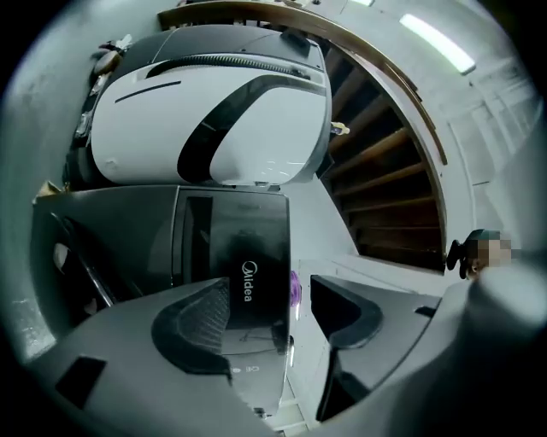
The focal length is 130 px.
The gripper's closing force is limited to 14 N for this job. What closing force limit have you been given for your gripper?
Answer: 14 N
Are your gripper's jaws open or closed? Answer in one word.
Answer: Open
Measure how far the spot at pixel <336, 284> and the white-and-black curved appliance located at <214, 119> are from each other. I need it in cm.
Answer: Roughly 39.4 centimetres.
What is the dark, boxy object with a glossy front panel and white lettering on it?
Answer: It looks like a Midea household appliance, possibly a microwave.
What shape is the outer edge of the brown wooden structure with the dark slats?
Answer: Its outer edge looks like a curved arc through your wide-angle lens.
